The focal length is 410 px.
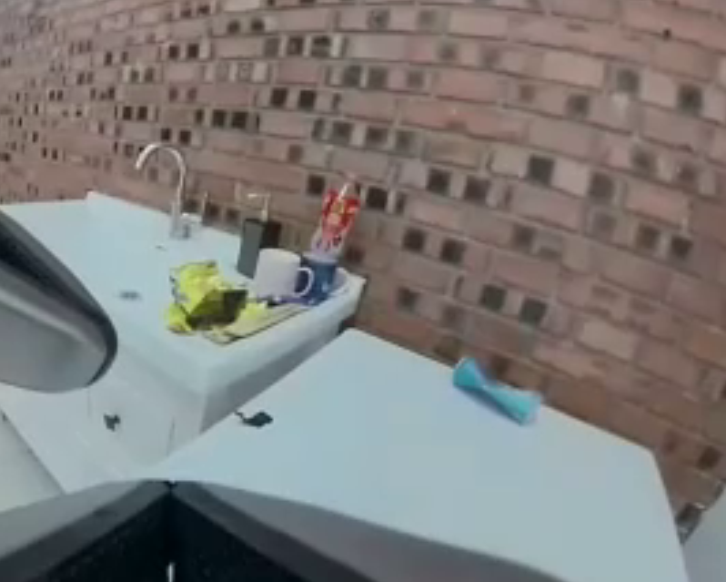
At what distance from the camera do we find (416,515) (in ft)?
1.430

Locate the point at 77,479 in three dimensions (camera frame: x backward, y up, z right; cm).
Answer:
(-76.7, -47.3, -62.7)

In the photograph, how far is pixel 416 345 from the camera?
916 millimetres

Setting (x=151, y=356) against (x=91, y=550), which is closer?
(x=91, y=550)

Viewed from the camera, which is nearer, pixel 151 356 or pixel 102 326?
pixel 102 326

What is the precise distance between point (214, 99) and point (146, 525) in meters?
1.093

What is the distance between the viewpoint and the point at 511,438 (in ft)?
2.100

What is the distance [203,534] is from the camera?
0.086m

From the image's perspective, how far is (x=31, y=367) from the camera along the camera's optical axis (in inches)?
3.35

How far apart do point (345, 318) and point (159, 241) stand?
0.527 metres

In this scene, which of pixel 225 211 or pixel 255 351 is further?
pixel 225 211

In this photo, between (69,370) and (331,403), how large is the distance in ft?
1.669

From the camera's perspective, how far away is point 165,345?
51.2cm

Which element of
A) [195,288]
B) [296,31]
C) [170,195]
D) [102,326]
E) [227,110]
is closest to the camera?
[102,326]

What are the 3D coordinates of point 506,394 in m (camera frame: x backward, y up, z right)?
(-0.689, -0.159, 0.229)

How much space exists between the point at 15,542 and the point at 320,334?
29.39 inches

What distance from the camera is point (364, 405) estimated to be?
1.980 ft

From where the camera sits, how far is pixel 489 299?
0.848 metres

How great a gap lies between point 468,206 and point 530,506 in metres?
0.521

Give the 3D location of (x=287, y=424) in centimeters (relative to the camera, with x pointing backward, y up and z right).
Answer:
(-50.7, -16.7, -8.5)

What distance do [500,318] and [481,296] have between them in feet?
0.179

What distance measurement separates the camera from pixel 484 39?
749 millimetres

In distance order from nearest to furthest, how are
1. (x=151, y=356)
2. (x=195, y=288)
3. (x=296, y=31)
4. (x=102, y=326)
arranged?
(x=102, y=326) → (x=151, y=356) → (x=195, y=288) → (x=296, y=31)
